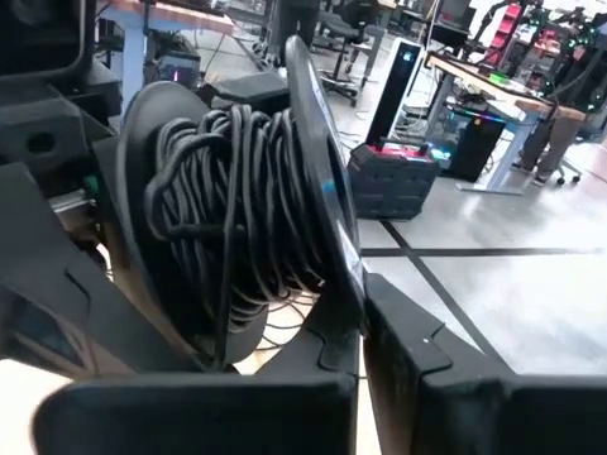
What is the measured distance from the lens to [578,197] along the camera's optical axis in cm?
359.8

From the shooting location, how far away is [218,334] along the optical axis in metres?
0.11

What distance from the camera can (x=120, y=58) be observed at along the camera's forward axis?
75.07 inches

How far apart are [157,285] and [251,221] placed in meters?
0.03

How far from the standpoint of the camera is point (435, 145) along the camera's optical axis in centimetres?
333.4

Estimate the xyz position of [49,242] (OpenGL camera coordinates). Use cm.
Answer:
(-6.3, -0.4, -10.4)

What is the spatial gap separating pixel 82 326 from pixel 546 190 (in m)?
4.17

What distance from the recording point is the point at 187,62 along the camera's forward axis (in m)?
2.35

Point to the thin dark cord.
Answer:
(234, 216)

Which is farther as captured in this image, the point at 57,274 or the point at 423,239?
the point at 423,239

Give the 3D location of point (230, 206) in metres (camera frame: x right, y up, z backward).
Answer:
(-0.018, 0.005, -0.104)

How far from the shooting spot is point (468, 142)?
312.8 centimetres

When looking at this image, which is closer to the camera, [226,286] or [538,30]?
[226,286]

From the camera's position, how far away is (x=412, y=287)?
6.412ft

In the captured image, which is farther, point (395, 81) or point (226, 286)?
point (395, 81)

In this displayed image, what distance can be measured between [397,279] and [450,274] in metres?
0.35

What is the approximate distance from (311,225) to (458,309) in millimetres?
1982

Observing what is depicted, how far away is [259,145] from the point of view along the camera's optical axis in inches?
4.07
